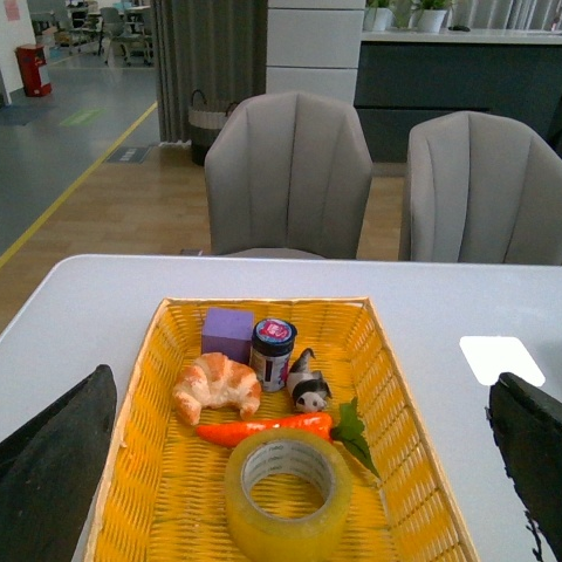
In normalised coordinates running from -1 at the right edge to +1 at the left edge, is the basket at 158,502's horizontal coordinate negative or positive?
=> positive
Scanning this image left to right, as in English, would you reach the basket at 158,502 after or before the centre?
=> before
